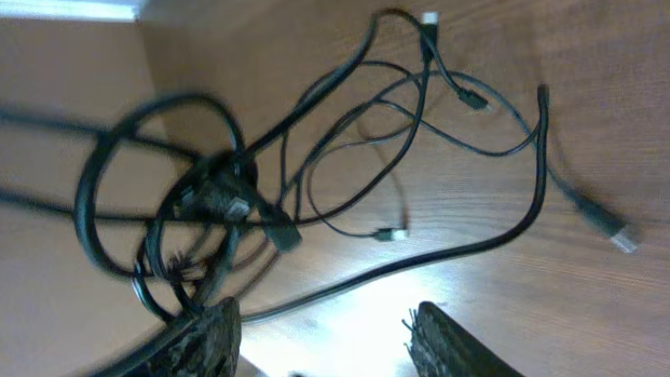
How far does the camera sit from the surface at (x=385, y=363)?
A) 204 cm
B) 21 cm
C) 44 cm
D) 95 cm

C)

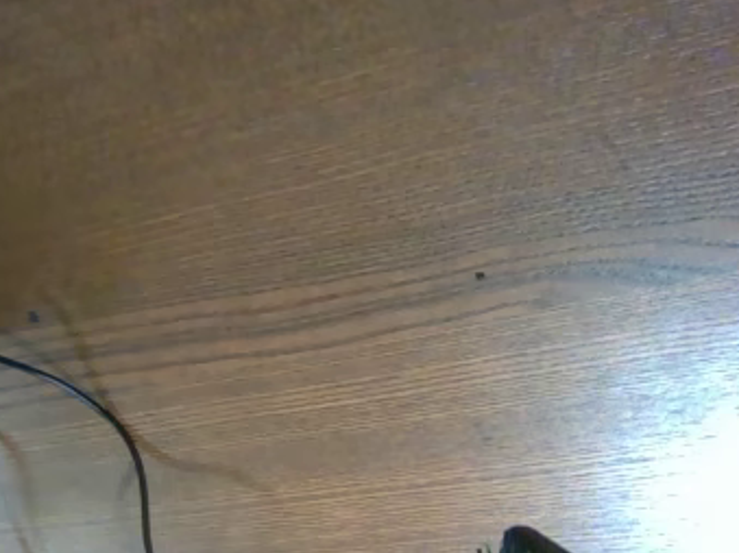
How far does the camera sit from the surface at (x=556, y=92)?
A) 11 cm
B) 7 cm
C) 17 cm
D) 27 cm

D)

